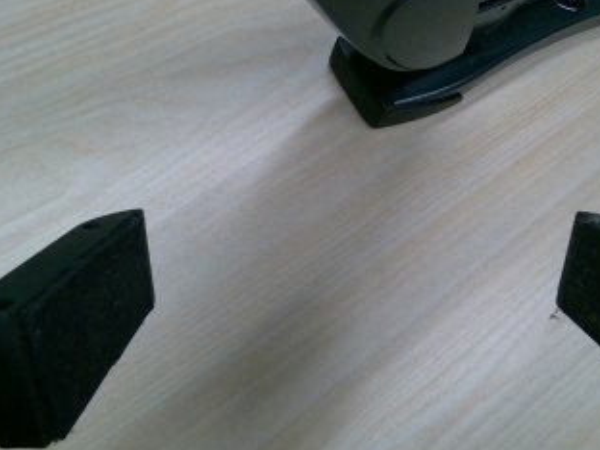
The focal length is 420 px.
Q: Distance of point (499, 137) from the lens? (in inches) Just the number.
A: 7.9
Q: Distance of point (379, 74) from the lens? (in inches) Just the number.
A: 7.4
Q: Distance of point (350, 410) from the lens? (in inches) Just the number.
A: 6.1
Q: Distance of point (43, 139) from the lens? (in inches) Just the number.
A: 7.1
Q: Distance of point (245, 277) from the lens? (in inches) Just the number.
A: 6.6
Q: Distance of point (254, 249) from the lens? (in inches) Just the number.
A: 6.8
